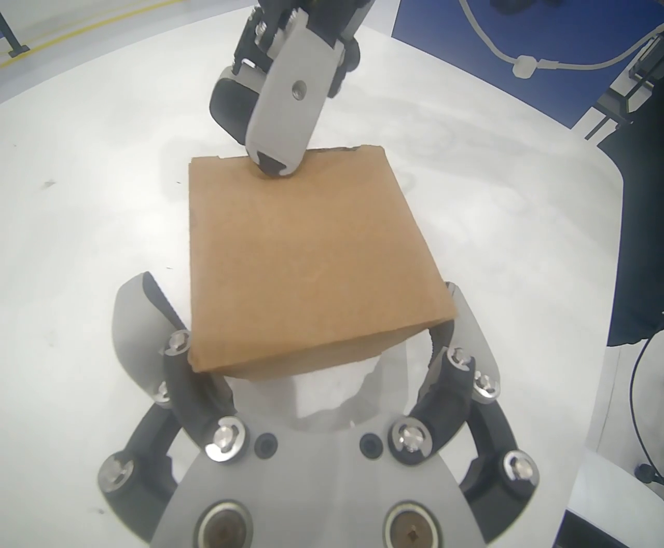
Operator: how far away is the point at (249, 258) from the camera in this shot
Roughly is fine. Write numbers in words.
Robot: eight centimetres
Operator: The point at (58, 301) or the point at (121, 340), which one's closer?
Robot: the point at (121, 340)
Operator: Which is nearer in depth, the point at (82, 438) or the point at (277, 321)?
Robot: the point at (277, 321)
